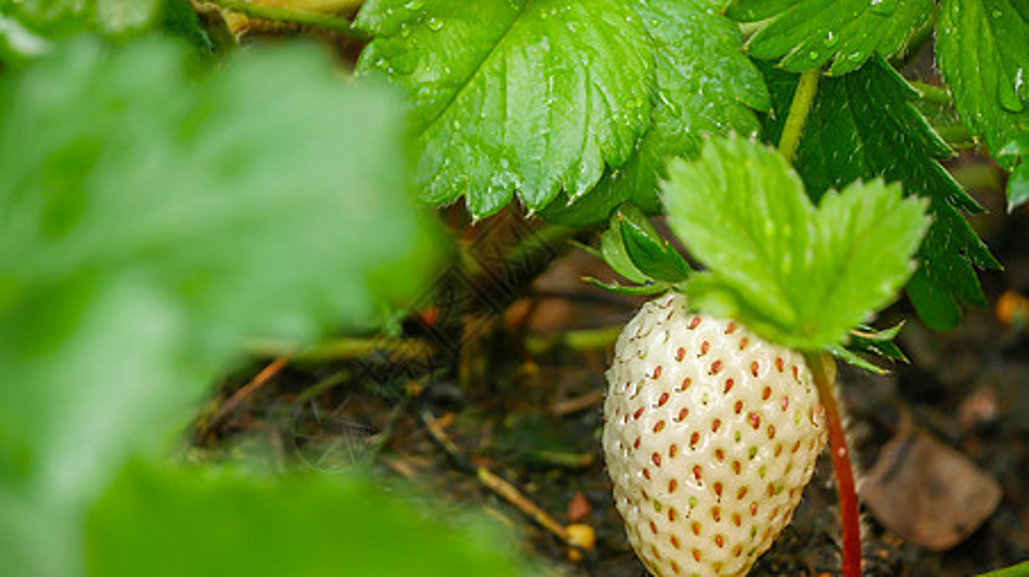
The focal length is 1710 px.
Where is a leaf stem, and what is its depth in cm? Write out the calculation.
Pixel: (798, 112)
Opposite edges: (787, 160), (814, 69)
Apparent span = √((814 - 787)² + (160 - 69)²) = 95 px
Real span ≈ 1.3 cm
Distance from the camera = focal length · real span / apparent span = 1710 · 1.3 / 95 = 23.4 cm
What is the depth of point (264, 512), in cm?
14.0
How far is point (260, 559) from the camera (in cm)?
14.0
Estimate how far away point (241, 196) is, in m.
0.146
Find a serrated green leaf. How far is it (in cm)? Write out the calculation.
Pixel: (891, 153)
Opposite edges: (775, 69), (982, 303)
Apparent span = √((982 - 775)² + (303 - 69)²) = 312 px
Real span ≈ 4.4 cm
Distance from the camera = focal length · real span / apparent span = 1710 · 4.4 / 312 = 24.1 cm
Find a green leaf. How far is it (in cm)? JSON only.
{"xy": [162, 246], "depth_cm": 14.6}
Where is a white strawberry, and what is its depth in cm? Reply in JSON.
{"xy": [707, 444], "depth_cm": 21.6}
